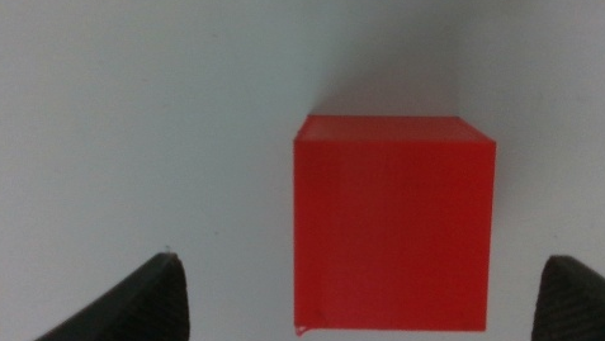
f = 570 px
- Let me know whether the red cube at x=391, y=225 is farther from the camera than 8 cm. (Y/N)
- Y.
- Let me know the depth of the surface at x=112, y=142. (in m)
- 0.197 m.
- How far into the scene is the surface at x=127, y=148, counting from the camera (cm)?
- 19.8 cm.
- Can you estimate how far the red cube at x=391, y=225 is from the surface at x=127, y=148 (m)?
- 0.099 m.
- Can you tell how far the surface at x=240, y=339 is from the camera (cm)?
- 21.3 cm.
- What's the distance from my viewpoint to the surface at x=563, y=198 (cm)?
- 19.1 cm.
